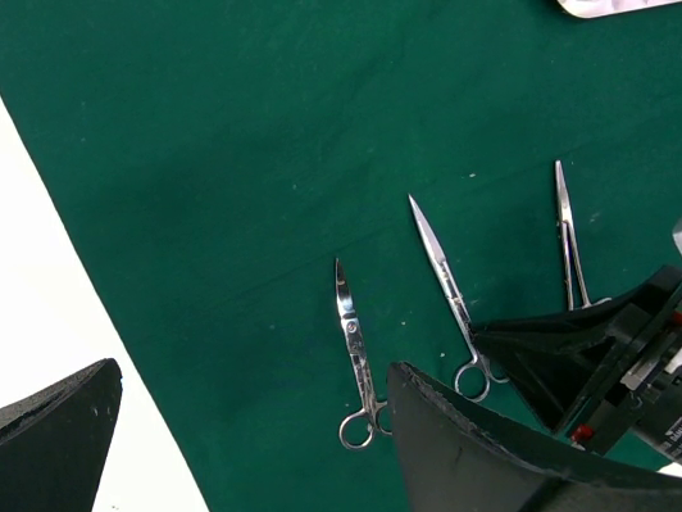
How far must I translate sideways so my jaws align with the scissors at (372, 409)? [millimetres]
right 72 millimetres

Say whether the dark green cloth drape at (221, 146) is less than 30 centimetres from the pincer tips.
yes

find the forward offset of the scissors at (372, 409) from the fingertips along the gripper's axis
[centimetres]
approx. 8.5 centimetres

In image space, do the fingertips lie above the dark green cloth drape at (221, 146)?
no

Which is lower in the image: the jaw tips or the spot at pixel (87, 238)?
the jaw tips

